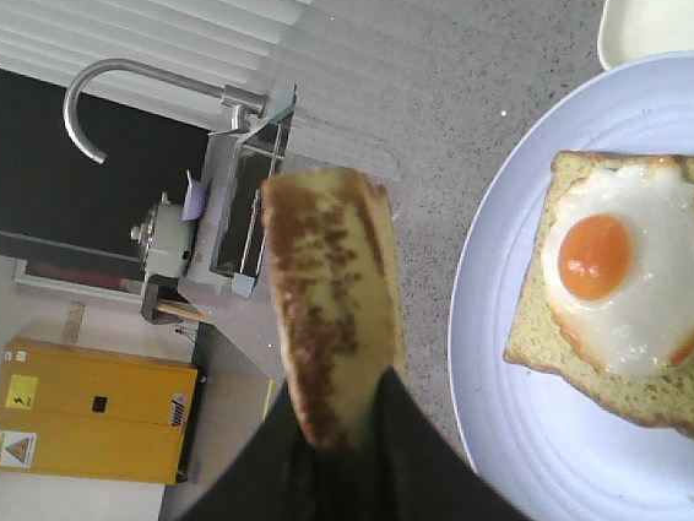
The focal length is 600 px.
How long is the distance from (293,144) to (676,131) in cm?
70.9

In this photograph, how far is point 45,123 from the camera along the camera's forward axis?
74.74 inches

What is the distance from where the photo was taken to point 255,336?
920mm

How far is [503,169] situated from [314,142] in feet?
1.67

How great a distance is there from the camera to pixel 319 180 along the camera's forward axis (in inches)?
3.71

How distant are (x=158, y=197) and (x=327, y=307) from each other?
204.0 centimetres

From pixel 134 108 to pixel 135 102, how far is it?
2.54 inches

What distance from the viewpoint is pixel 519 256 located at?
0.35 metres

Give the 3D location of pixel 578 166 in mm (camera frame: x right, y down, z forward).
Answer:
(111, -46, 296)

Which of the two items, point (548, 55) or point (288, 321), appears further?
point (548, 55)

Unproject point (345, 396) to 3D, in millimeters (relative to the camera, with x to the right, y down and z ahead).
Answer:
(0, 20, 90)

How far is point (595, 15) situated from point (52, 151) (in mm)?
1911

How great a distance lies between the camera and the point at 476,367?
352 mm

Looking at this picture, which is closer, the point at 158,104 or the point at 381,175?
the point at 381,175

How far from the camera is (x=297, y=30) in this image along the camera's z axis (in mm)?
1085

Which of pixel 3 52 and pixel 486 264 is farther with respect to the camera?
pixel 3 52

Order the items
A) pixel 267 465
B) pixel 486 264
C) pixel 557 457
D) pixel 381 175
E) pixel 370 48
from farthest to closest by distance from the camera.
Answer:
1. pixel 370 48
2. pixel 381 175
3. pixel 486 264
4. pixel 557 457
5. pixel 267 465

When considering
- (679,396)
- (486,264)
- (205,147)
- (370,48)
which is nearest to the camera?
(679,396)

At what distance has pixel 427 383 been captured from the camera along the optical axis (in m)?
0.43

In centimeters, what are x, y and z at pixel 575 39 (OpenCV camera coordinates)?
(13.5, -13.0, 36.1)

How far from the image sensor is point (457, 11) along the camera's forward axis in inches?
20.16

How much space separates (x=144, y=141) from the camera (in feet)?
6.53

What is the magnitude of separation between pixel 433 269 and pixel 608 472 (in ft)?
0.67
